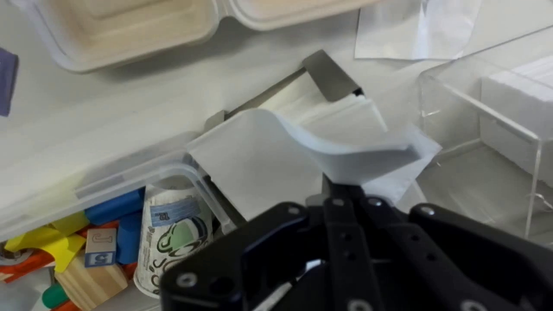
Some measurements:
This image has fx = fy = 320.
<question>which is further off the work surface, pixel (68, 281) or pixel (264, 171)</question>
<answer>pixel (264, 171)</answer>
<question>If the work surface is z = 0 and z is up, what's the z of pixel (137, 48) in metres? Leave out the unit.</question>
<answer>0.033</answer>
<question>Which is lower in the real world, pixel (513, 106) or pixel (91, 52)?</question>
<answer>pixel (91, 52)</answer>
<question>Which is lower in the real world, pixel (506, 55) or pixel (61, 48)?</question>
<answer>pixel (506, 55)</answer>
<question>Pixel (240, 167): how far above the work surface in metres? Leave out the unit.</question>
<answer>0.157</answer>
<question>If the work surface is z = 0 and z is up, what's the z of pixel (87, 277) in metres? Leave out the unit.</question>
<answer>0.038</answer>
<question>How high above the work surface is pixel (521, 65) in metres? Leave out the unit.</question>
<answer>0.000</answer>
